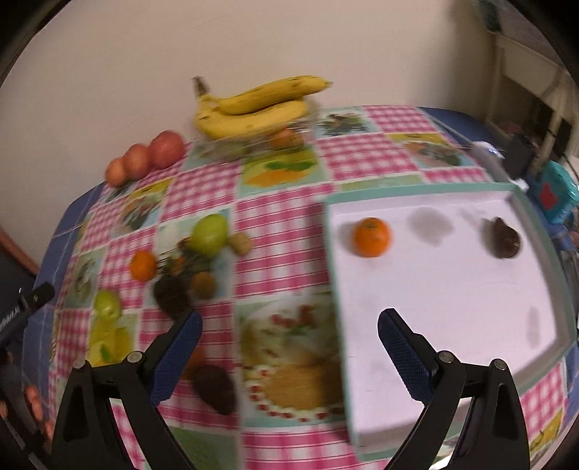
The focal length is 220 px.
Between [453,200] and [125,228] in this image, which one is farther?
[125,228]

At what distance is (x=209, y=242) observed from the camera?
0.207 m

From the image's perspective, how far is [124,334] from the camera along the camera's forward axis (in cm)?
19.5

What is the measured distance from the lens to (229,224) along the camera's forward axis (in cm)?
24.8

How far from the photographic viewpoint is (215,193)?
0.277 meters

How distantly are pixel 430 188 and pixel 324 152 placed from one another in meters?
0.157

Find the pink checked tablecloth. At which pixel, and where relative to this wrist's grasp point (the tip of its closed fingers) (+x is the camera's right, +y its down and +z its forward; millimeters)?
(275, 231), offset (-14, -54, 104)

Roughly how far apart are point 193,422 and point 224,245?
17.8 cm

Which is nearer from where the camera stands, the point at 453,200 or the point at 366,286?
the point at 366,286

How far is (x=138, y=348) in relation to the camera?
184 millimetres

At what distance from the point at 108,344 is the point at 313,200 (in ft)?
1.019

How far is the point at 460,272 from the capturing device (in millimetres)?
165

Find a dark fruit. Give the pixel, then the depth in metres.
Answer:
[214, 389], 0.134 metres

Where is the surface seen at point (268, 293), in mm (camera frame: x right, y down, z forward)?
(-18, 40, 197)

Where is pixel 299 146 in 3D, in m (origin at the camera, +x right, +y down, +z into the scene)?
(0.017, -0.150, 0.304)

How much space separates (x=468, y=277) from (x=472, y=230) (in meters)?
0.061

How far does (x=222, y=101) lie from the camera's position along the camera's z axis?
27.4 centimetres

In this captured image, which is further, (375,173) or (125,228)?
(125,228)

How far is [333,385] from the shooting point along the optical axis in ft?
0.479
